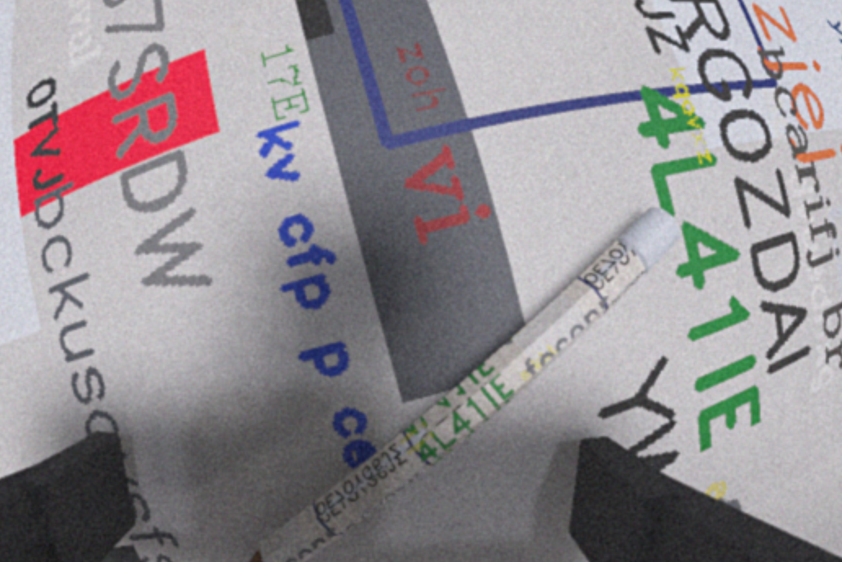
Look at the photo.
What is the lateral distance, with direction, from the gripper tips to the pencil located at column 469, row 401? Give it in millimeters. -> right 27 mm
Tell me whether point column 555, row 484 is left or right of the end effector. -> right
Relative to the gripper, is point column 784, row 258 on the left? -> nope
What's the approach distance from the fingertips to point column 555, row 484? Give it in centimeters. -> 0.9 cm
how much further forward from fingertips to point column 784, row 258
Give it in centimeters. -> 1.1 cm
